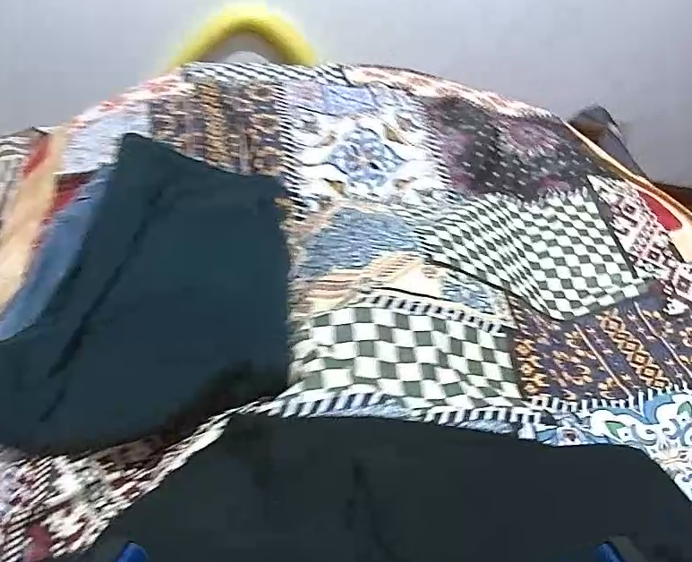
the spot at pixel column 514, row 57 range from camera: 156 centimeters
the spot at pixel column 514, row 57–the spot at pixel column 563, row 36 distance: 18 centimeters
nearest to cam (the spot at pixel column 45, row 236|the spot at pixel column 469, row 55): the spot at pixel column 45, row 236
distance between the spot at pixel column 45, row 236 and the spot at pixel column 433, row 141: 49 centimeters
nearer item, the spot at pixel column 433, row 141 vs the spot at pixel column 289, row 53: the spot at pixel column 433, row 141
